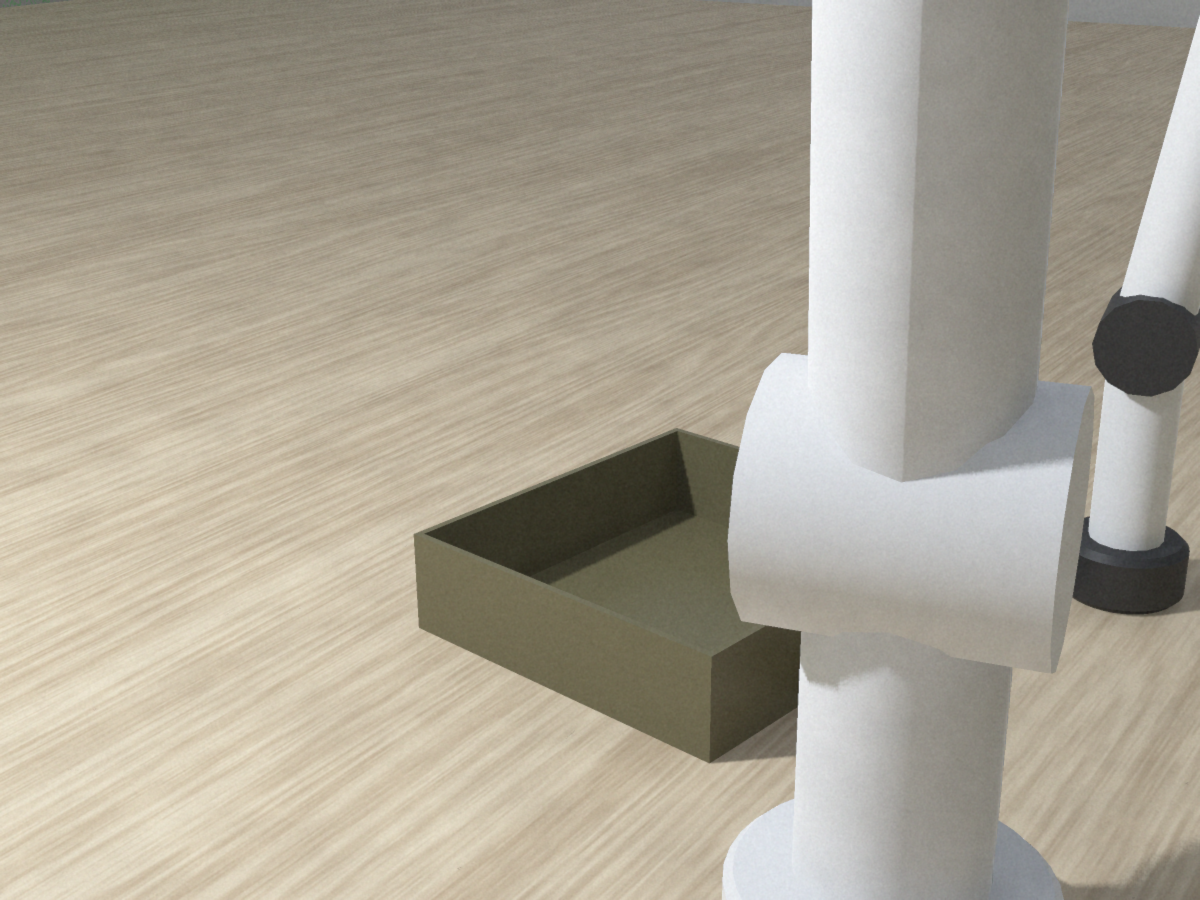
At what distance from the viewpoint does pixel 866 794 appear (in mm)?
578

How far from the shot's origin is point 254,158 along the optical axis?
2.232 meters

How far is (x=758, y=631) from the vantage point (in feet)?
2.542

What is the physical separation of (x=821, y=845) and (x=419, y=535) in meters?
0.352

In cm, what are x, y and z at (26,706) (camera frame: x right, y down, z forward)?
(-29.8, 13.3, 82.7)

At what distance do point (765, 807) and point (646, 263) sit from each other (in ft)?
3.278

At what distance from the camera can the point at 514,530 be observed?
0.940 metres

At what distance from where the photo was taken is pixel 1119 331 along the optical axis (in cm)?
86.2

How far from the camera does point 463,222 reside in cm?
185.1

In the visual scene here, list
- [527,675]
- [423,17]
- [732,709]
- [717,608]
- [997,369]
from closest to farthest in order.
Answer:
[997,369] → [732,709] → [527,675] → [717,608] → [423,17]

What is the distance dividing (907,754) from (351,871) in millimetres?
262

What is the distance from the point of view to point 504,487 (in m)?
1.099

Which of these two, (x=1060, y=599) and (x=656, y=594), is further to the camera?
(x=656, y=594)

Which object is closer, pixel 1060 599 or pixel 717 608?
pixel 1060 599

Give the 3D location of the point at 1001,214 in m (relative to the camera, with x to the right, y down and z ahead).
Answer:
(0.123, -0.072, 0.488)

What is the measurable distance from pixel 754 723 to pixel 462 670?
0.544 feet

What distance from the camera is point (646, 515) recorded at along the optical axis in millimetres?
1031
